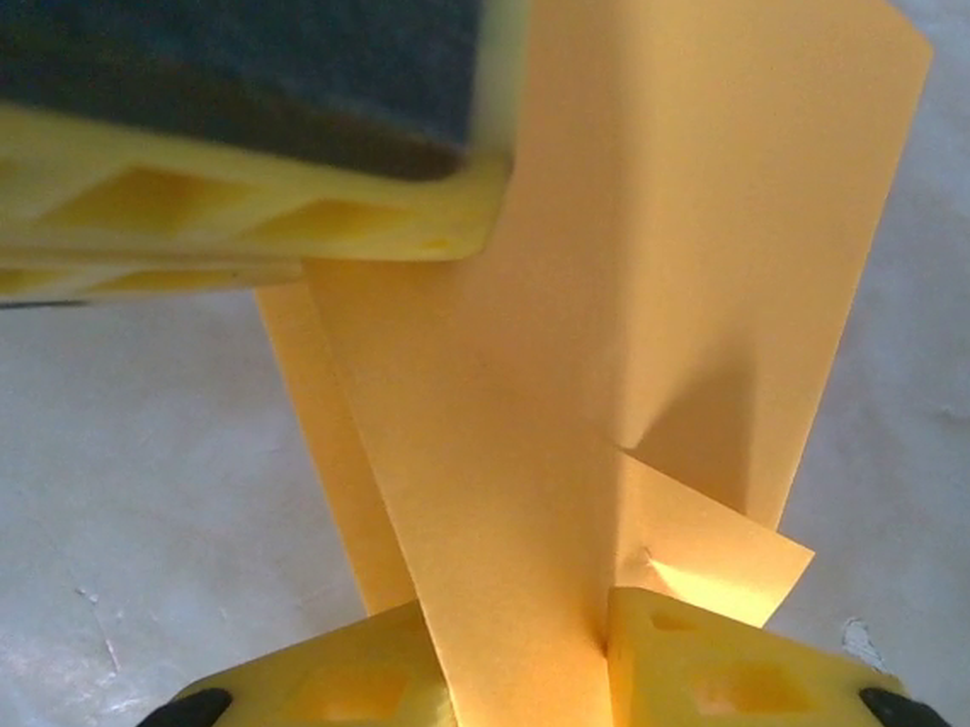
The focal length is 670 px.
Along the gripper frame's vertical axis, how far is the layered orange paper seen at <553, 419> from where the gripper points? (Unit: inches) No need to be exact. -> Up 1 inch
